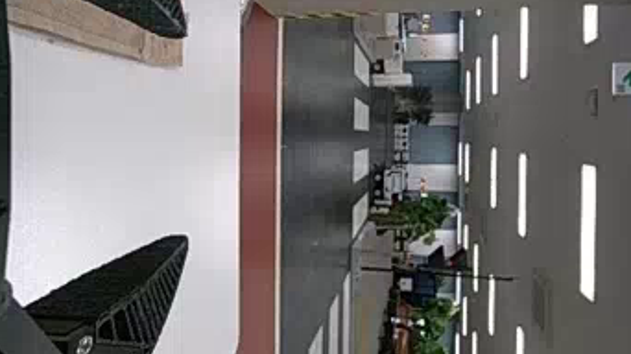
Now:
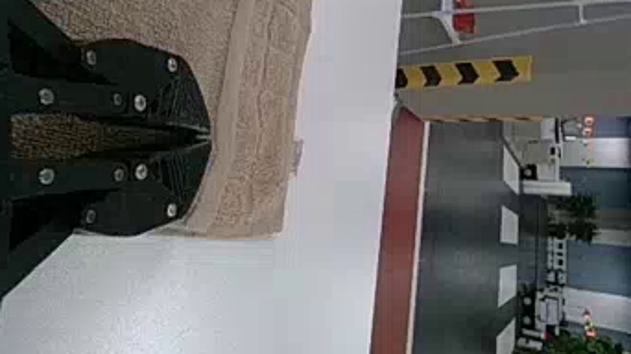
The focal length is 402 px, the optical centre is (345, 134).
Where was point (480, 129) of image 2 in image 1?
[333, 28]
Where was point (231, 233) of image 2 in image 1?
[154, 61]
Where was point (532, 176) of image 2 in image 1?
[380, 70]
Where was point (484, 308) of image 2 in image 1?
[341, 186]
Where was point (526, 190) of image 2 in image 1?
[376, 83]
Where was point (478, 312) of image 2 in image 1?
[336, 189]
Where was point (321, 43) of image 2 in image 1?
out of view
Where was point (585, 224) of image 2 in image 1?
[424, 109]
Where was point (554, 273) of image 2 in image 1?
[399, 153]
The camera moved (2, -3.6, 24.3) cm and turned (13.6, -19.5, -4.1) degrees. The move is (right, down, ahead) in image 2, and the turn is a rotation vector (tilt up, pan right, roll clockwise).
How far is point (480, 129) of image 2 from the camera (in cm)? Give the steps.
Same point in image 1: (333, 28)
Lens distortion: small
Without the rotation = (333, 28) rotated by (-13.6, 19.5, 4.1) degrees = (477, 128)
Parallax in x = 477 - 480 = -3 px, too small to triangulate
Depth ~ 479.8 cm
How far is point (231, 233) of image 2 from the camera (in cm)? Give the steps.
Same point in image 1: (154, 61)
Lens distortion: small
Without the rotation = (154, 61) rotated by (-13.6, 19.5, 4.1) degrees = (307, 153)
Parallax in y = 153 - 233 = -80 px
Pixels from centre = 153 - 134 = 19 px
Depth = (focal length * move down - pixels from centre * move ahead) / parallax = (402 * (-3.6) - 19 * 24.3) / (-80) = (-1447.2 - 461.7) / (-80) = -1908.9 / (-80) = 23.9 cm
